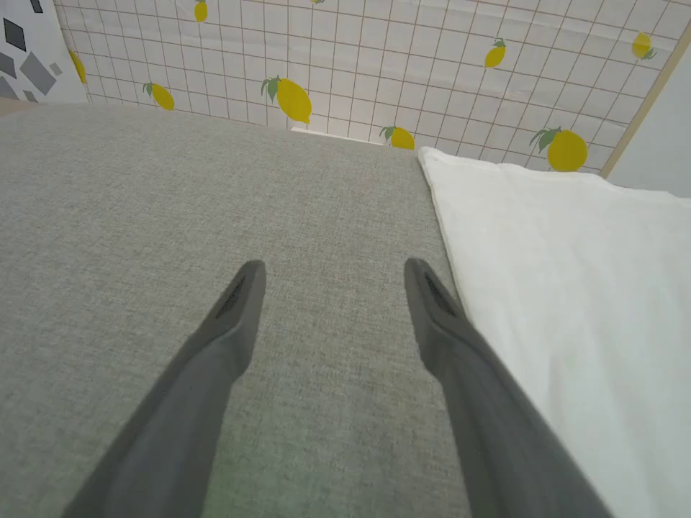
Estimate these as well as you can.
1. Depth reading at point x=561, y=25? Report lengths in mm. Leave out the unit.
590
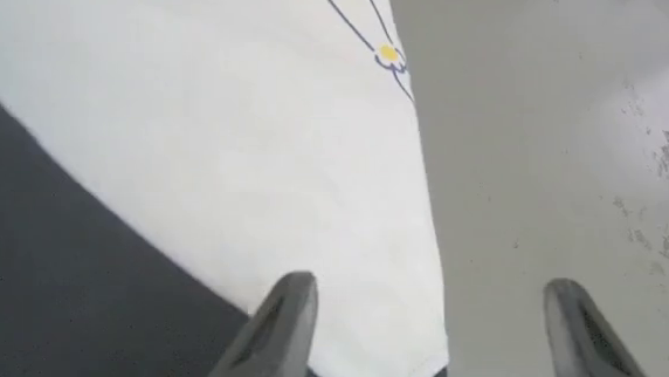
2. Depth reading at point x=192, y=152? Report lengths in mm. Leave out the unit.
163
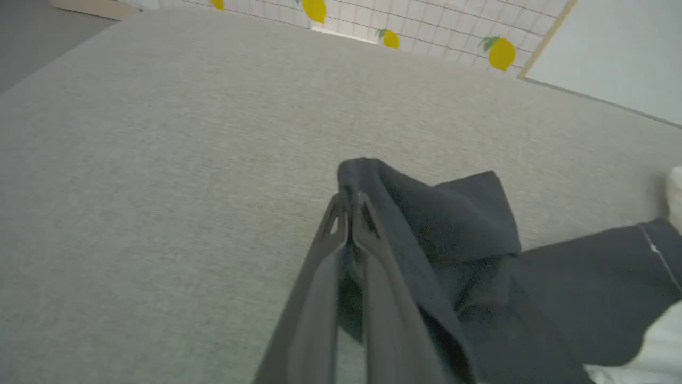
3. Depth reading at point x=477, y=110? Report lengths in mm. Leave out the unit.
293
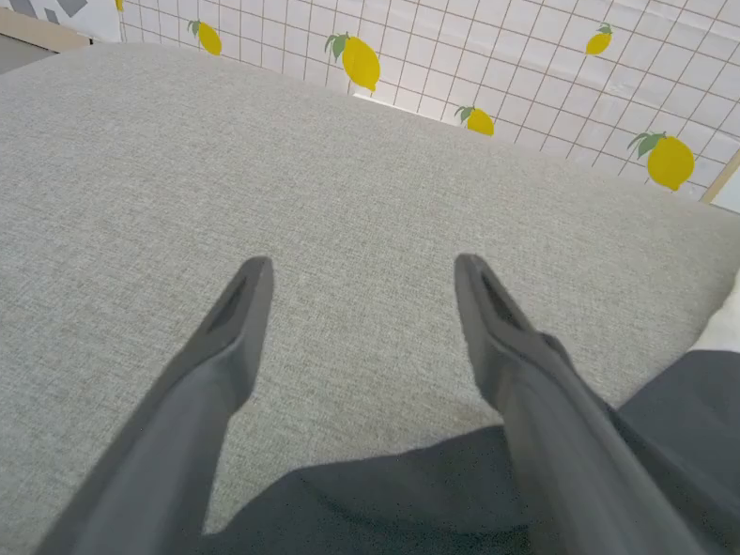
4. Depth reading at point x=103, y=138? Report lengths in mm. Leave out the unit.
279
